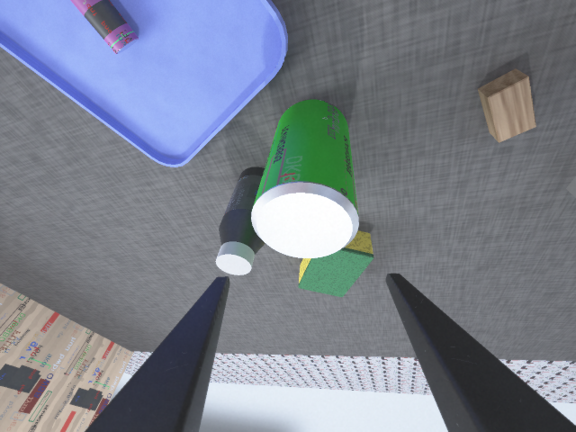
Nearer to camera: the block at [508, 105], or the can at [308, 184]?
can

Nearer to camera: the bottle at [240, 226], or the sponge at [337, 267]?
bottle

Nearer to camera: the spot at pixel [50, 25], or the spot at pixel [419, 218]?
spot at pixel [50, 25]

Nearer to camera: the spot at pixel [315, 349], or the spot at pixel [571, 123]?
spot at pixel [571, 123]

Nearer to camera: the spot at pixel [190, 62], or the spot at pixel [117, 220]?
spot at pixel [190, 62]

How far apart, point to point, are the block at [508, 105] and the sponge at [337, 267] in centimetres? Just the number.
22.1

